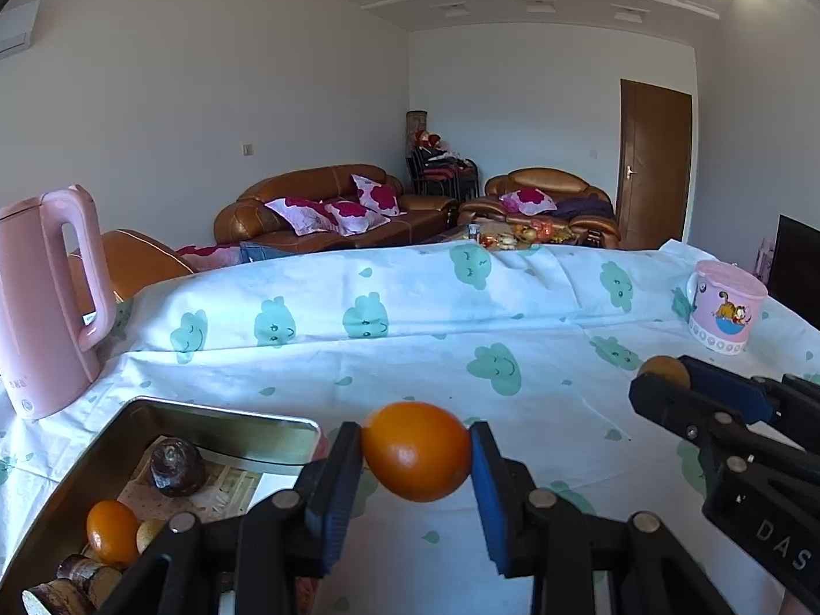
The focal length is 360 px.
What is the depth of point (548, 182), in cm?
323.5
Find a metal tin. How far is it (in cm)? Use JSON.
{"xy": [222, 416], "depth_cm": 17.9}
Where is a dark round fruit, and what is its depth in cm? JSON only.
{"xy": [176, 465], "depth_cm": 16.4}
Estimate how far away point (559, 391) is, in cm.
25.8
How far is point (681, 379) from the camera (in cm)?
12.4
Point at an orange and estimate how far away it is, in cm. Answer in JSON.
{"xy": [416, 451], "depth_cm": 10.4}
